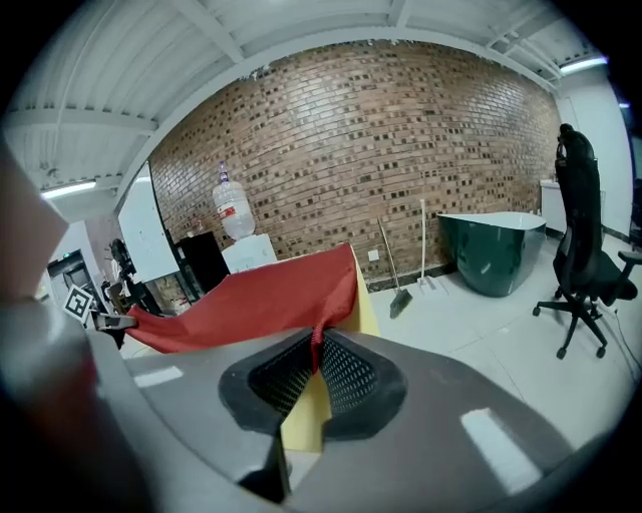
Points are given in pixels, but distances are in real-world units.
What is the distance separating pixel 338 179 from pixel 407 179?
0.583 m

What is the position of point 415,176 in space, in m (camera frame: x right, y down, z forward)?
(0.810, -0.636, 1.067)

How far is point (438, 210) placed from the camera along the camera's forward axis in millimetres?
1129

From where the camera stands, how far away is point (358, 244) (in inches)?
52.08

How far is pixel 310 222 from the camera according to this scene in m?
1.305

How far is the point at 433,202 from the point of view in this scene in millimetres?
1114

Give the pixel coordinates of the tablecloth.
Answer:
(260, 296)

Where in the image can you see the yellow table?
[366, 306]

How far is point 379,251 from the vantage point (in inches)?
52.12

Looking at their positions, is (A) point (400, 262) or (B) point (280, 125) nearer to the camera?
(B) point (280, 125)

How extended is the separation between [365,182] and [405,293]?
97.5 cm

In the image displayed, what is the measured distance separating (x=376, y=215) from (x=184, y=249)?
1699 mm

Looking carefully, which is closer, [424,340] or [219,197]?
[424,340]

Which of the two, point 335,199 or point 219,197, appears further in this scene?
point 335,199

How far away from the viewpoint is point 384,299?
1305 millimetres

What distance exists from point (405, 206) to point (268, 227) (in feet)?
4.062

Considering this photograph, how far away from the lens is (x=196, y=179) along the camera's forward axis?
126.4 cm

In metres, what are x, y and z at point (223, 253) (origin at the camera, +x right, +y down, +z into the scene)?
(-0.749, 0.011, 1.073)

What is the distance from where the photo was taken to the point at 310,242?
1.366 meters
